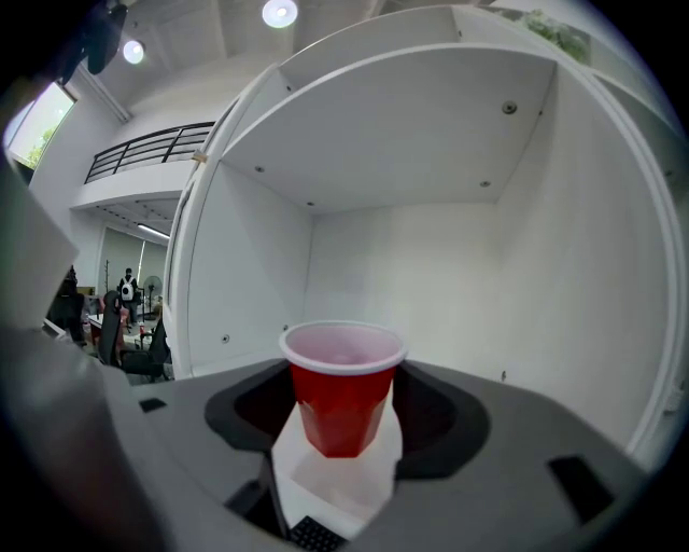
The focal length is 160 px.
How far back from the lens is the red cup at (342, 371)? Use centimetres.
about 6.2 centimetres
whats closer to the camera pixel (461, 345) or pixel (204, 298)
pixel (204, 298)
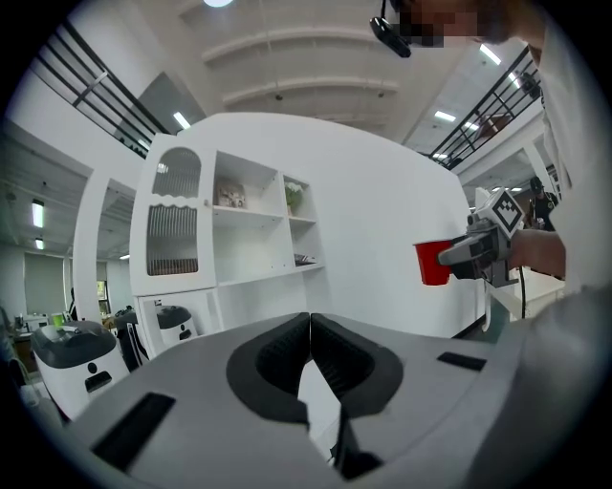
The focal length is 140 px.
How far back from the lens is the held cup at (433, 262)? Use centimetres.
about 19.1 centimetres
whats closer to the camera pixel (344, 284) or pixel (378, 154)
pixel (344, 284)
